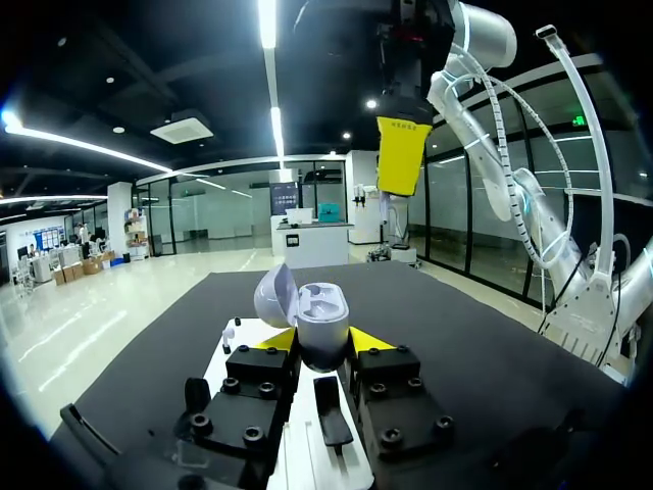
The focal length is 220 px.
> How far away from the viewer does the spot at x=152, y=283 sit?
I'd say 2.39 m.
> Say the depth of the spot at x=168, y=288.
Looks like 2.24 m.
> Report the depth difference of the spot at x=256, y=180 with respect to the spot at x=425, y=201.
Roughly 1.48 m farther from the camera.
